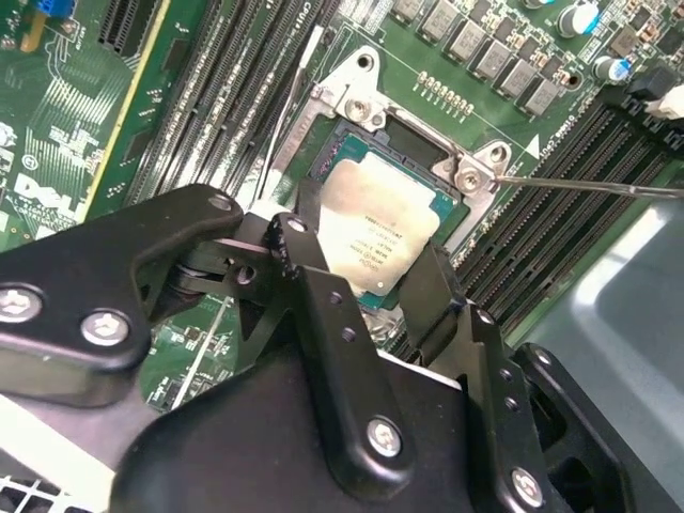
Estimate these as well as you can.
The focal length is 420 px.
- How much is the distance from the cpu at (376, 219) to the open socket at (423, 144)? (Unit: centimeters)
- Straight line: 3.1 centimeters.
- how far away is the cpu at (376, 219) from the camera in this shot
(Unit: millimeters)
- It's 149 millimeters away.
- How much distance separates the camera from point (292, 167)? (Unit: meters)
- Roughly 0.150 meters.
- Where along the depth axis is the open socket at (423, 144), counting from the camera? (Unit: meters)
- The depth is 0.147 meters.
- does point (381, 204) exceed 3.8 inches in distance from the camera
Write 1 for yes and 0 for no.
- 1
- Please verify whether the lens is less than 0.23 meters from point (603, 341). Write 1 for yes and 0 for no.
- 1
